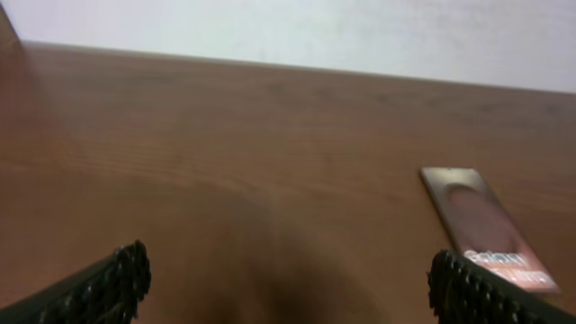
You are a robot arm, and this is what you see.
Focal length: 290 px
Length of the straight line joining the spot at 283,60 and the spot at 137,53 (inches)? 11.6 in
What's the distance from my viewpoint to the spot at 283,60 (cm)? 58.3 cm
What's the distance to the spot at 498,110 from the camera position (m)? 0.527 m
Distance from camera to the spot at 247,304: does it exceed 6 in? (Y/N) Y
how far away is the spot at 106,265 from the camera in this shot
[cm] 7.6 cm
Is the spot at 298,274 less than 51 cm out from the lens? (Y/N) Y
